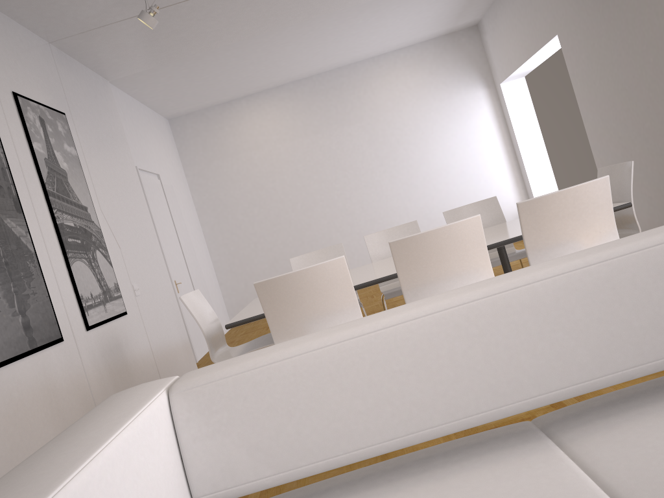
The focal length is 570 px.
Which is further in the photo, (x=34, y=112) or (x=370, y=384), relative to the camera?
(x=34, y=112)

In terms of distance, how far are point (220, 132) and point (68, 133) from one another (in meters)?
4.57

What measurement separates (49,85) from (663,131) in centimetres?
537

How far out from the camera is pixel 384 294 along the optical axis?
440cm

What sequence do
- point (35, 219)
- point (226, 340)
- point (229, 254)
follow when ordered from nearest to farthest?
point (35, 219) < point (226, 340) < point (229, 254)

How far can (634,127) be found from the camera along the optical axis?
5669mm

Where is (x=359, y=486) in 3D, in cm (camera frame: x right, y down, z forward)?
(6, 54, 124)

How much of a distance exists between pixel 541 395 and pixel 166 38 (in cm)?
542

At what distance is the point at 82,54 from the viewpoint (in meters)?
5.41

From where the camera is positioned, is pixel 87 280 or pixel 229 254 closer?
pixel 87 280

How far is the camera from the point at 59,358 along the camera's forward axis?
3.64 metres

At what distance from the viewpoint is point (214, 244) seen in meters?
9.28

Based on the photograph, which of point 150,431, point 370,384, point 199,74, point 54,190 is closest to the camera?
point 150,431

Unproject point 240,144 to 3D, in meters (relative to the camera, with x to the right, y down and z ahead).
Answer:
(-1.47, -1.48, 9.25)

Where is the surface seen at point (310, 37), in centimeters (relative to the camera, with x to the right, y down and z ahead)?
(-28, -257, 742)

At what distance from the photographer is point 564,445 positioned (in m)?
1.16

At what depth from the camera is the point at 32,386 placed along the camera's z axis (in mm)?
3276

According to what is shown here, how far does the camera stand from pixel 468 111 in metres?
9.22

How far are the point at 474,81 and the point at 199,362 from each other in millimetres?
6033

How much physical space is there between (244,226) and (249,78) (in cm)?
234

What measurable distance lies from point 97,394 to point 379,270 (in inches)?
84.3

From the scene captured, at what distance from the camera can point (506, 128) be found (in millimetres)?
9219

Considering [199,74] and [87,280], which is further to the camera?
[199,74]
